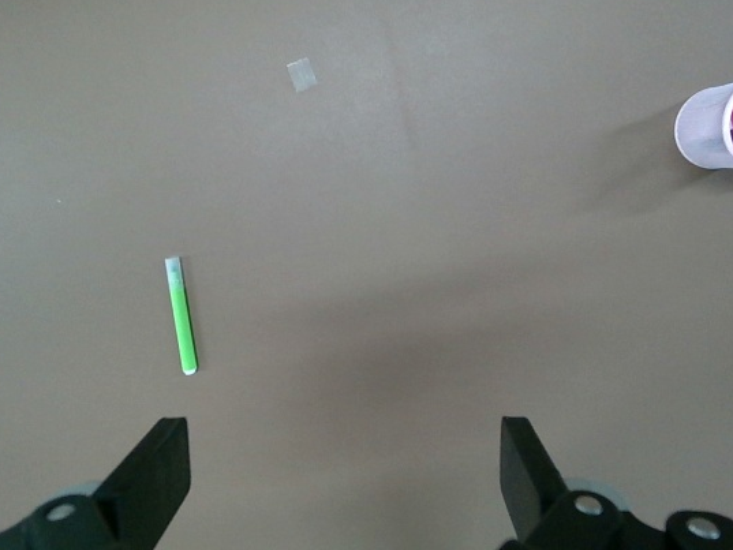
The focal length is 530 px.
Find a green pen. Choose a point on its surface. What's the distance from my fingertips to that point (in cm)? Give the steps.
Where the fingertips would meet: at (346, 428), depth ≈ 16.4 cm
Green pen: at (183, 315), depth ≈ 58.2 cm
Forward = object depth - fingertip depth = 58.2 - 16.4 = 41.8 cm
Right of the fingertips ≈ -20.6 cm
Down from the fingertips ≈ 3.4 cm
Straight-line distance = sqrt(forward^2 + right^2 + down^2) = sqrt(41.8^2 + (-20.6)^2 + 3.4^2) = 46.7 cm
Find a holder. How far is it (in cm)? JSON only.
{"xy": [705, 128], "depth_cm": 48.1}
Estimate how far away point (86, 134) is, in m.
0.570
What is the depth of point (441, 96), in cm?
54.4
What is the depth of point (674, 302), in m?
0.555
